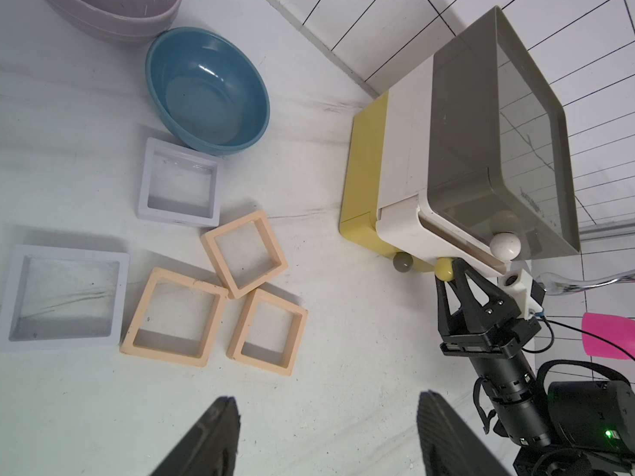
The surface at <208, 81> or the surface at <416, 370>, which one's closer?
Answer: the surface at <208, 81>
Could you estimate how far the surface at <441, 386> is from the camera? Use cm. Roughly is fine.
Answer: 50cm
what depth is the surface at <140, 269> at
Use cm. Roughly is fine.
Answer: 26cm
